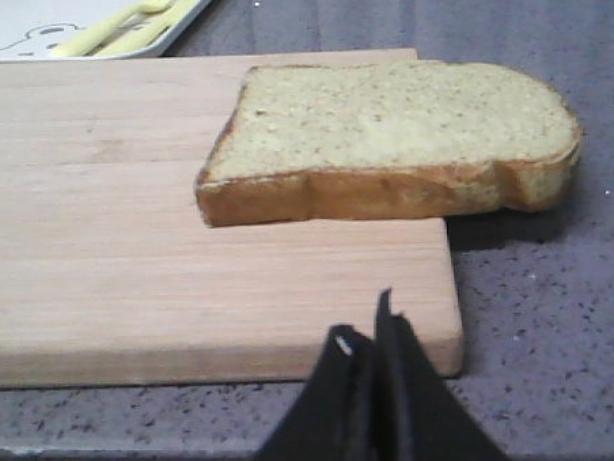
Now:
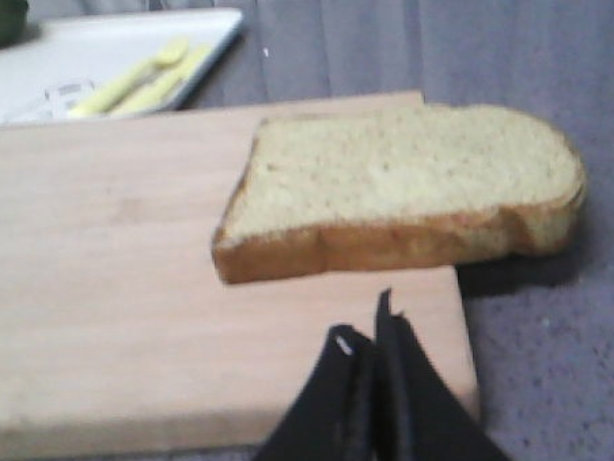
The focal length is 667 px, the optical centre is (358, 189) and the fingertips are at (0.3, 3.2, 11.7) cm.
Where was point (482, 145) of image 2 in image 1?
[477, 101]
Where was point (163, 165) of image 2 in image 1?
[147, 107]
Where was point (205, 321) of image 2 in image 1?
[186, 260]
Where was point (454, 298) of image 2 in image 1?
[442, 249]
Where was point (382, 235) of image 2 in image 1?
[372, 184]
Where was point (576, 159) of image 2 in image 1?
[572, 119]
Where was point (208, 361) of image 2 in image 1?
[187, 298]
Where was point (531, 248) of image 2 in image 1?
[523, 203]
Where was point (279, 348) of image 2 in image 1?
[261, 289]
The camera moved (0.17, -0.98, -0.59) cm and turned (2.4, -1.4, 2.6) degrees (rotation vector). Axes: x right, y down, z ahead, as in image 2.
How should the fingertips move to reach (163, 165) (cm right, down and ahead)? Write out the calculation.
Match in image 1: (147, 107)
Lens distortion: small
Corrected for the turn = (147, 107) rotated by (-2.4, 1.4, -2.6) degrees = (163, 145)
Parallax in y = 145 - 165 = -20 px
Pixels from centre = 145 - 189 = -44 px
Depth = (focal length * move down - pixels from centre * move ahead) / parallax = (667 * (-0.98) - (-44) * (-0.59)) / (-20) = (-653.66 - 25.96) / (-20) = -679.62 / (-20) = 34.0 cm
Right of the camera = (x - centre x) * depth / focal length = (163 - 358) * 34.0 / 667 = -9.9 cm
Down from the camera = (y - centre y) * depth / focal length = (165 - 189) * 34.0 / 667 = -1.2 cm
From the fingertips = (right, down, depth) - fingertips = (-9.9, -1.2, 34.0) - (0.3, 3.2, 11.7) = (-10.2, -4.4, 22.3) cm
Would the fingertips close on that exact spot? no
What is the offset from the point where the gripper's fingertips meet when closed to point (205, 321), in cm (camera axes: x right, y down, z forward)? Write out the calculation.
Match in image 1: (186, 260)
Lens distortion: small
Corrected for the turn = (186, 260) rotated by (-2.4, 1.4, -2.6) degrees = (206, 295)
Parallax in y = 295 - 321 = -26 px
Pixels from centre = 295 - 189 = 106 px
Depth = (focal length * move down - pixels from centre * move ahead) / parallax = (667 * (-0.98) - 106 * (-0.59)) / (-26) = (-653.66 - (-62.54)) / (-26) = -591.12 / (-26) = 22.7 cm
Right of the camera = (x - centre x) * depth / focal length = (205 - 358) * 22.7 / 667 = -5.2 cm
Down from the camera = (y - centre y) * depth / focal length = (321 - 189) * 22.7 / 667 = 4.5 cm
From the fingertips = (right, down, depth) - fingertips = (-5.2, 4.5, 22.7) - (0.3, 3.2, 11.7) = (-5.5, 1.3, 11.0) cm
Would the fingertips close on that exact spot? no
